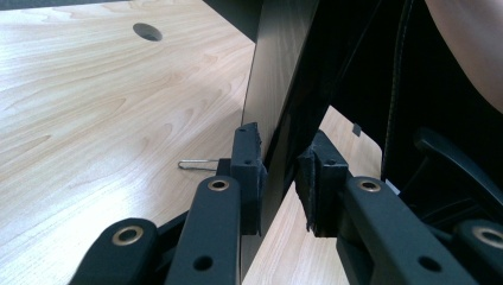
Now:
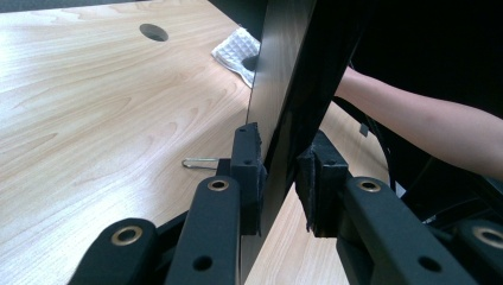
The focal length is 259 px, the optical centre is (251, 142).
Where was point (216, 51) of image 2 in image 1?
[210, 51]
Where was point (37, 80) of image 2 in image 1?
[29, 80]
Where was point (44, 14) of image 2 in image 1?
[35, 13]
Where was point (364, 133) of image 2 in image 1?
[357, 133]
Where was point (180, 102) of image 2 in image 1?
[175, 103]
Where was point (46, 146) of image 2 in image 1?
[40, 149]
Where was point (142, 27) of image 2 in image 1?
[136, 27]
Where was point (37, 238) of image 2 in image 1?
[32, 242]
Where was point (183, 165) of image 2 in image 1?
[179, 167]
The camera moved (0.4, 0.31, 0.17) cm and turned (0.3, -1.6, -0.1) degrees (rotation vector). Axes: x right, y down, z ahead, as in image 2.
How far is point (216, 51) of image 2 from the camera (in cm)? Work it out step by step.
Same point in image 1: (210, 51)
Lens distortion: small
Corrected for the turn = (210, 51) rotated by (-0.3, 1.6, 0.1) degrees = (218, 53)
Parallax in x = 218 - 216 = 2 px, too small to triangulate
Depth: about 48.1 cm
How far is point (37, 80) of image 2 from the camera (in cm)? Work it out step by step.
Same point in image 1: (29, 80)
Lens distortion: small
Corrected for the turn = (29, 80) rotated by (-0.3, 1.6, 0.1) degrees = (42, 82)
Parallax in x = 42 - 37 = 5 px, too small to triangulate
Depth: about 28.7 cm
